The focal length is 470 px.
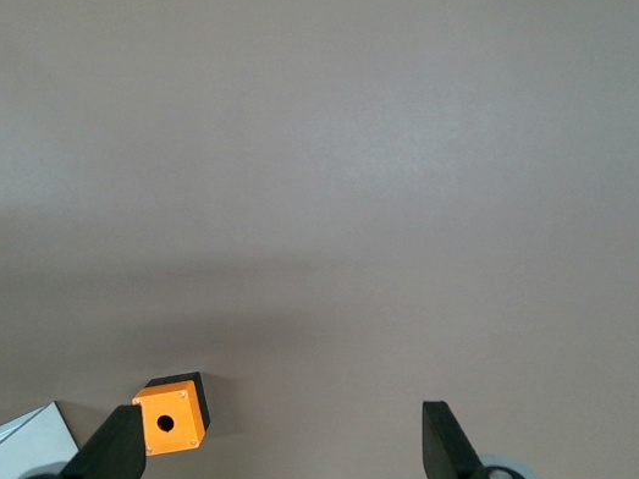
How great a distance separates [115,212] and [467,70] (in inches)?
19.50

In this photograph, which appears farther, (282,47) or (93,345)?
(93,345)

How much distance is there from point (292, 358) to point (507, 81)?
0.459 metres

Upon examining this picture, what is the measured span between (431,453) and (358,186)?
49.8cm

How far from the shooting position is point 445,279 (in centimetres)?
62.9

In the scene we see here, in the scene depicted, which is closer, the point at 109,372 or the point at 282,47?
the point at 282,47

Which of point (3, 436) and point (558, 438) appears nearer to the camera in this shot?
point (3, 436)

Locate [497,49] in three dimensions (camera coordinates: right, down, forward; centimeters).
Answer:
(22.6, -24.1, 59.9)

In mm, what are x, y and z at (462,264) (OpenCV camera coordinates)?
(189, 33, 627)

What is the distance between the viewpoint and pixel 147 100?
2.008 ft

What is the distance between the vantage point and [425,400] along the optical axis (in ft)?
2.119

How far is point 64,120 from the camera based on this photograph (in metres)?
0.616

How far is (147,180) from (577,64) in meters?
0.574

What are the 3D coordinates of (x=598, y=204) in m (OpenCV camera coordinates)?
(0.363, -0.045, 0.615)

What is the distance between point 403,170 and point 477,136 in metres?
0.103

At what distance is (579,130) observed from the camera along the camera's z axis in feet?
1.990

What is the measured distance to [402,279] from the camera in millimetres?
630

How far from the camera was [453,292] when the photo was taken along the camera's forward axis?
630mm

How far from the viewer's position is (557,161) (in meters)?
0.611

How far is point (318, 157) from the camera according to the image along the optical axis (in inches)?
24.24

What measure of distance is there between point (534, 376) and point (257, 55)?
563 millimetres
